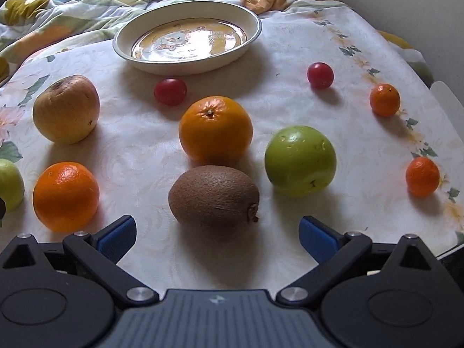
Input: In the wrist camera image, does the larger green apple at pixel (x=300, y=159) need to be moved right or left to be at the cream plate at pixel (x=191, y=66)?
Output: Left.
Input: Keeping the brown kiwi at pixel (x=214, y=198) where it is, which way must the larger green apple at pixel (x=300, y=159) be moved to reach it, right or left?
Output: Left.
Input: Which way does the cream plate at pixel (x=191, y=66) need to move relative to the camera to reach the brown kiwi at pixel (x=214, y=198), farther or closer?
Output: Closer.
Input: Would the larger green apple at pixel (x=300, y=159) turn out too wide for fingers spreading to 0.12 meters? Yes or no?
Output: No.
